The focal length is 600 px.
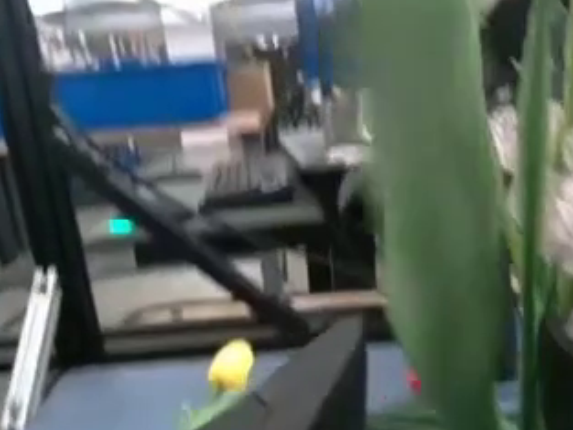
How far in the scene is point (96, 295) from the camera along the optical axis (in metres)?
0.66

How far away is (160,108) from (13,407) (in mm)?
1785

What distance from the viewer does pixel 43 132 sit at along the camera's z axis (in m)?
0.59

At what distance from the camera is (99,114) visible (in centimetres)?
223.5

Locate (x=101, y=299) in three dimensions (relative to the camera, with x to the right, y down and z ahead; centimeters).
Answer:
(-19.3, 9.1, 67.6)

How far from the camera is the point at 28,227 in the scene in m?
0.62

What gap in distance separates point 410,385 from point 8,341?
46.6cm

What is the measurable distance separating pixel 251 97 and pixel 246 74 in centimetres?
9.8

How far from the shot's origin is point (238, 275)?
0.61 meters

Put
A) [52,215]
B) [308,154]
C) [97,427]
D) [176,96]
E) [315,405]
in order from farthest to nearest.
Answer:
[176,96] > [308,154] > [52,215] > [97,427] > [315,405]

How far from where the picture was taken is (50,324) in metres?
0.61

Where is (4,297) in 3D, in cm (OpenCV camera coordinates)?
(-122.2, 37.2, 287.0)

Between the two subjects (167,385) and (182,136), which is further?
(182,136)

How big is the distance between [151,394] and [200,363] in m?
0.06

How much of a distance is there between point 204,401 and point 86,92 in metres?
1.87

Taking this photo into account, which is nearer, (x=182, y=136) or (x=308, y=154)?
(x=308, y=154)

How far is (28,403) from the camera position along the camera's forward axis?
1.837 feet

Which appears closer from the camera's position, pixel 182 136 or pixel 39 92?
pixel 39 92

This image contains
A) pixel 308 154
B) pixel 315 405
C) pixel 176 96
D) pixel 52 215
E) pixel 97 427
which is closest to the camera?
pixel 315 405

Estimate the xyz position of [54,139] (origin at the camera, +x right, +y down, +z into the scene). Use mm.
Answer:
(-209, -68, 597)

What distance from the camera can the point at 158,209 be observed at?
0.61 meters

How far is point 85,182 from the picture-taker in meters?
0.61

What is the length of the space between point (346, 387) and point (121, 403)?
517mm
